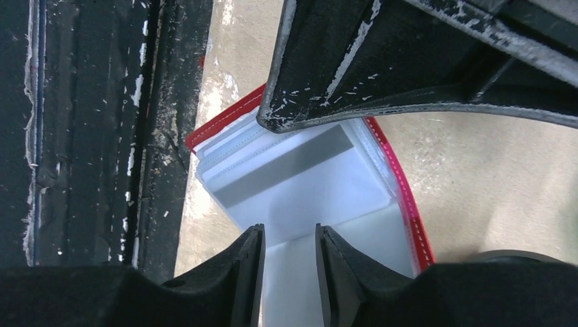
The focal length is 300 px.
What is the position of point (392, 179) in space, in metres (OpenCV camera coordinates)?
(0.054, 0.007, 0.163)

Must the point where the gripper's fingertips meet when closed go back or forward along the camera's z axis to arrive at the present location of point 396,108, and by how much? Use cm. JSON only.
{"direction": "back", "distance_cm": 4.3}

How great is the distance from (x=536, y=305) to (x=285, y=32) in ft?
0.283

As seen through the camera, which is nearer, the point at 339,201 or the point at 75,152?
the point at 339,201

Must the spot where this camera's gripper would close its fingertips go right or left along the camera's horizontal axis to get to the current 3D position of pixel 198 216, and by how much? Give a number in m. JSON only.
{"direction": "left", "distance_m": 0.062}

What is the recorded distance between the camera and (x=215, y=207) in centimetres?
19.6

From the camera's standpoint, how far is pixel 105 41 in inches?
6.83

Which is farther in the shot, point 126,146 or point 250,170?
point 126,146

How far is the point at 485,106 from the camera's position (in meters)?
0.087

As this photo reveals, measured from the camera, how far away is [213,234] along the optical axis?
201 millimetres

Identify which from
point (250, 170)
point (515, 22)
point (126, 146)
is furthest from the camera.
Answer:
point (126, 146)

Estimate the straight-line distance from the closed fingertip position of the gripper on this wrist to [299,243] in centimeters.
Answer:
3.2

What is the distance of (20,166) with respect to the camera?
190mm

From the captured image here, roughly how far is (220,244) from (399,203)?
120 mm

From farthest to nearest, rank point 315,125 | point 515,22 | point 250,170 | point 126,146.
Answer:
point 126,146, point 250,170, point 315,125, point 515,22

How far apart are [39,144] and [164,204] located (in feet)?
0.281

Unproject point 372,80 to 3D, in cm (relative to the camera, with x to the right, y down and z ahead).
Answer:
(2.7, -2.9, 10.0)

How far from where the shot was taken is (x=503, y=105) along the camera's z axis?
8.4 cm

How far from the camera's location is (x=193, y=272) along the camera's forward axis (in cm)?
8.5

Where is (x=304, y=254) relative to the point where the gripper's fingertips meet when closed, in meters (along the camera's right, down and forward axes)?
(0.008, 0.015, 0.027)

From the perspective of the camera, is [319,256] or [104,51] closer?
[319,256]

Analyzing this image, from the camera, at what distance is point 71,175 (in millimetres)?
193

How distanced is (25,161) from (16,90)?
1.73 inches

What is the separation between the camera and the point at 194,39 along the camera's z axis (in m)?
0.187

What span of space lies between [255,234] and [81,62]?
6.02 inches

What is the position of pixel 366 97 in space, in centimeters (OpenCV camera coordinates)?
(2.6, -2.5, 10.6)

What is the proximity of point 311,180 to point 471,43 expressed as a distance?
0.100 m
